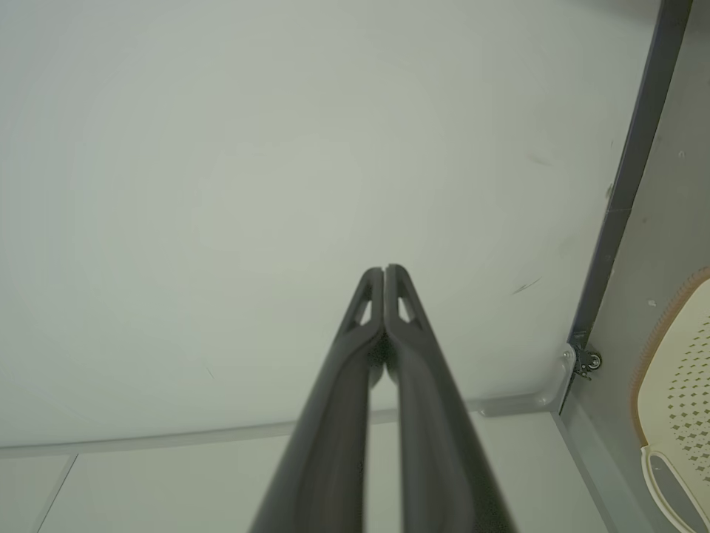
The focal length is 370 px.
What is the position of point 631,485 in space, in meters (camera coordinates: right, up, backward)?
(0.530, -0.419, -0.630)

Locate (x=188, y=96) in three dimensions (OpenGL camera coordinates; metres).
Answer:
(-0.211, 0.216, -0.478)

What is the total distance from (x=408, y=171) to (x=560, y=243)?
31.1cm

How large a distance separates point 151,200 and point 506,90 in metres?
0.526

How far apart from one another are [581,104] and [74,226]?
765 mm

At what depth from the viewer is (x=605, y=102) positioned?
506 mm

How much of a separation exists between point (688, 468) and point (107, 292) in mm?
884

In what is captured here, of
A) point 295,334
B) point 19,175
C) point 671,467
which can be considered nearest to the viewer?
point 671,467

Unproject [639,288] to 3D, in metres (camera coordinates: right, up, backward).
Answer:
(0.483, -0.036, -0.590)

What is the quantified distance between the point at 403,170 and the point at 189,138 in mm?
299

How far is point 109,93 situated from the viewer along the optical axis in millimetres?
469

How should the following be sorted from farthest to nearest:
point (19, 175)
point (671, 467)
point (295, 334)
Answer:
point (295, 334), point (19, 175), point (671, 467)

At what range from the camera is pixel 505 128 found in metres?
0.520

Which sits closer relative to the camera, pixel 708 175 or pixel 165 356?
pixel 708 175

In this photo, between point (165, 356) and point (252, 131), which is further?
point (165, 356)

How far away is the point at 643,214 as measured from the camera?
1.864ft

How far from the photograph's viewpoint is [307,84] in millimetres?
479

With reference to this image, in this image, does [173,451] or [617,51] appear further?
[173,451]

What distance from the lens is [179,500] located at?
76.8 centimetres

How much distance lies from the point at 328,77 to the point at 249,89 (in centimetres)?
10.2

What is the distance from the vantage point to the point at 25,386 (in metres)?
0.748

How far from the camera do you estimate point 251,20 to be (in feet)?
1.439

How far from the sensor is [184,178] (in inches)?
21.06
